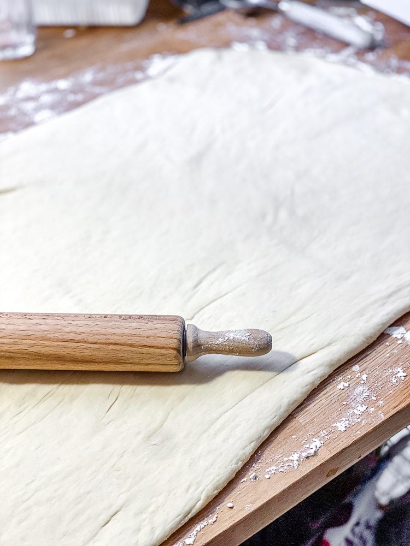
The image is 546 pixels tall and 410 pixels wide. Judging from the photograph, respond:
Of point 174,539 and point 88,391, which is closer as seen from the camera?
point 174,539

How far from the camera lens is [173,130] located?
4.25ft

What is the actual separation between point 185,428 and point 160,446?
0.04 meters

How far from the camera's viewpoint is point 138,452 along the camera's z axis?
72 centimetres

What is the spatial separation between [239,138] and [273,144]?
84 millimetres

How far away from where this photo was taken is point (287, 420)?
2.53 feet

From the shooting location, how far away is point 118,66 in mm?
1613

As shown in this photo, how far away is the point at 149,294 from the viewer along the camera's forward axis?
93cm

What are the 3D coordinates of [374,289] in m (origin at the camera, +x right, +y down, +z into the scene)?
(0.29, 0.03, 0.93)

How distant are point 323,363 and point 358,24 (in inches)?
55.3

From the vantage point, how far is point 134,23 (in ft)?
6.02

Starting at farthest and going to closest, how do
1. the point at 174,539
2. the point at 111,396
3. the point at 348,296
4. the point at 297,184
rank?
1. the point at 297,184
2. the point at 348,296
3. the point at 111,396
4. the point at 174,539

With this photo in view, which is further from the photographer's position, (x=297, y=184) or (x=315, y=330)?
(x=297, y=184)

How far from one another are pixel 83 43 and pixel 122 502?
153 centimetres

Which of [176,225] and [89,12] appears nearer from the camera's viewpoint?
[176,225]

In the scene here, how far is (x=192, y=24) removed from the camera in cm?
183

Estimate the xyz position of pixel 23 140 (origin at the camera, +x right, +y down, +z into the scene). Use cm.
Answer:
(-43, -31, 126)

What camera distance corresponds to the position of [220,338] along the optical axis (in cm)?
76

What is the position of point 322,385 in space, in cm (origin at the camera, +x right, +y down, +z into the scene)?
(18, 17, 81)

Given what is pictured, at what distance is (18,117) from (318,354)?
1.05 metres

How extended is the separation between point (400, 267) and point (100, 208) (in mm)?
593

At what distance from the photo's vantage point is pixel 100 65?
162cm

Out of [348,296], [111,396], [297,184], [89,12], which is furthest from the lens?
[89,12]
